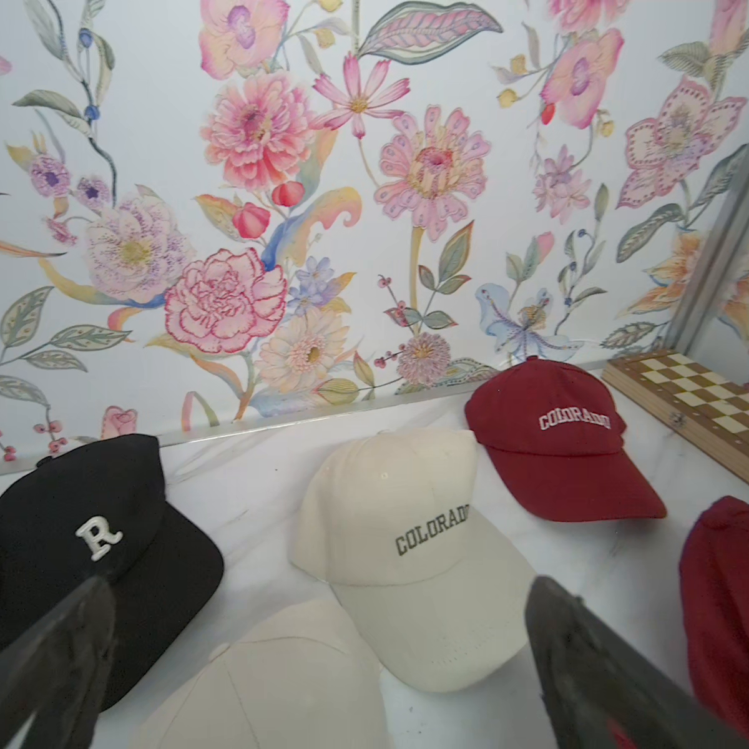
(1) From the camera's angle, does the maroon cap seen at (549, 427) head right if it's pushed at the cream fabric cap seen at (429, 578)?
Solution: No
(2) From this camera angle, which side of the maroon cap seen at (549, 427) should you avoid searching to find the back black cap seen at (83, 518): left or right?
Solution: Right
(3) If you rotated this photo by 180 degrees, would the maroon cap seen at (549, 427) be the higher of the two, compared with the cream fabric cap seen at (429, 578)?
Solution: No
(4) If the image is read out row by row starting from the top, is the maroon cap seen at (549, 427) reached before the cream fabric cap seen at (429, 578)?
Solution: Yes
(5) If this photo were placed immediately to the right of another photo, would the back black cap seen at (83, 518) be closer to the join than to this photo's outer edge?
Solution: Yes
